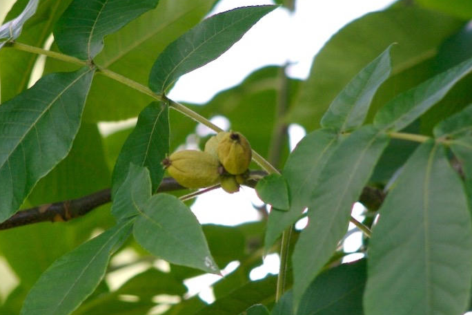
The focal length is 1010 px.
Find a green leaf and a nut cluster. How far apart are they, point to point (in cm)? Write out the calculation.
Green leaf: pixel (421, 261), depth ~ 38.3 cm
Nut cluster: pixel (212, 163), depth ~ 48.7 cm
Gap in the image plane ~ 8.7 cm
Depth gap = 48.7 - 38.3 = 10.4 cm
Straight-line distance = sqrt(gap in the image plane**2 + depth gap**2) = sqrt(8.7**2 + 10.4**2) = 13.6 cm
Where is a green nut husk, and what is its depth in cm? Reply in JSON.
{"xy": [193, 168], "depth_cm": 48.5}
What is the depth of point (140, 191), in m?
0.46
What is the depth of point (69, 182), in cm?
61.9
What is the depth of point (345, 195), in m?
0.41
